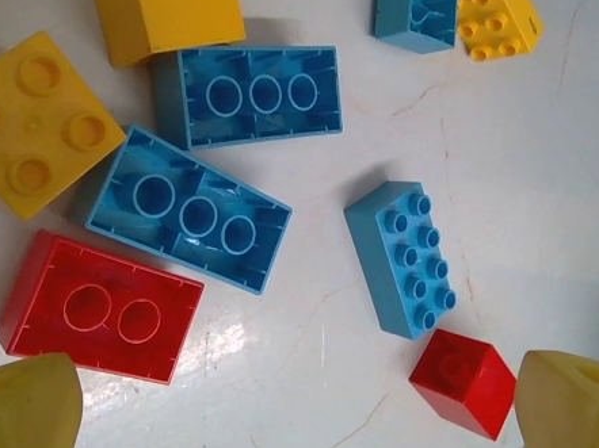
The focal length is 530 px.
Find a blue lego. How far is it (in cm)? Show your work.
Location: (397, 240)
Opposite edges: (380, 187), (428, 332)
Size in the image = √((428 - 380)² + (332 - 187)²) = 153 px
Real size ≈ 6.8 cm
Distance from the camera = focal length · real size / size in the image = 530 · 6.8 / 153 = 23.6 cm
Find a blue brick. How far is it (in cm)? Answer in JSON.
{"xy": [220, 95], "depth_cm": 17.2}
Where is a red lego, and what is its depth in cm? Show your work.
Location: (107, 310)
Opposite edges: (14, 287), (182, 344)
Size in the image = √((182 - 14)² + (344 - 287)²) = 177 px
Real size ≈ 5.0 cm
Distance from the camera = focal length · real size / size in the image = 530 · 5.0 / 177 = 15.0 cm
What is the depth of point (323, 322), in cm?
22.6
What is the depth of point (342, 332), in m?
0.233
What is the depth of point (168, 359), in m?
0.159
